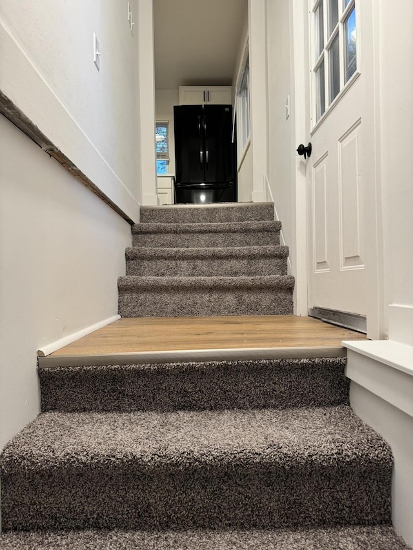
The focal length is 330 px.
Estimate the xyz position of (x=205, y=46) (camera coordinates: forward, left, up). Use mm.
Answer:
(4508, 13, 3142)

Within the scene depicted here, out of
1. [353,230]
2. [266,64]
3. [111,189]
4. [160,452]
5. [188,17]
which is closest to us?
[160,452]

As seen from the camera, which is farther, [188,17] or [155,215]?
[188,17]

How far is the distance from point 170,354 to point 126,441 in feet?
0.76

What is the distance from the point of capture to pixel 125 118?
2068 mm

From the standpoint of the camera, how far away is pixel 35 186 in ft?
2.77

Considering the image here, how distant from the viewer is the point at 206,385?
88 cm

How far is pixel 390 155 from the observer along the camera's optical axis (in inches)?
37.2

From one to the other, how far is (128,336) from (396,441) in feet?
2.69

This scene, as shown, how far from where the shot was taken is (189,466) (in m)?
0.68

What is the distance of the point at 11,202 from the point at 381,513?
3.44ft

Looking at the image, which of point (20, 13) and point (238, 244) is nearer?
point (20, 13)

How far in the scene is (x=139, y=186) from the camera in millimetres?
2521

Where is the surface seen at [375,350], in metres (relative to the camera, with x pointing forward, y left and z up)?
(0.79, -0.40, -0.18)

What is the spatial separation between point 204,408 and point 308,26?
195cm

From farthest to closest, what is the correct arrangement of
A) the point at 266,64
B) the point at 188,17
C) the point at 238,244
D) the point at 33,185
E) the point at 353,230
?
the point at 188,17
the point at 266,64
the point at 238,244
the point at 353,230
the point at 33,185

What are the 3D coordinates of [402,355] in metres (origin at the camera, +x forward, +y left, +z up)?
(0.74, -0.44, -0.18)

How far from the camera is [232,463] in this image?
0.68m

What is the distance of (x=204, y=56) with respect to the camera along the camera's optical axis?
4715 millimetres

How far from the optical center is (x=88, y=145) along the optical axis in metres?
1.22

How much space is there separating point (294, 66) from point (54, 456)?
81.3 inches

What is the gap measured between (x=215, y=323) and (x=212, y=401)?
0.53 metres

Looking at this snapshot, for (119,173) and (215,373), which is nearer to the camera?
(215,373)
